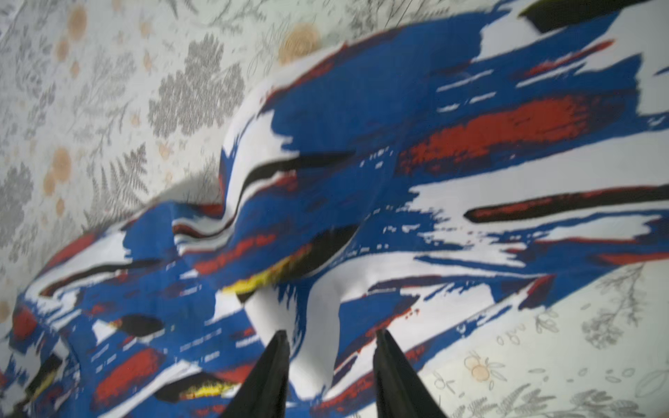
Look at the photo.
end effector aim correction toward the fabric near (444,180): 79 millimeters right, then 30 millimeters up
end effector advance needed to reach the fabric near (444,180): 96 millimeters
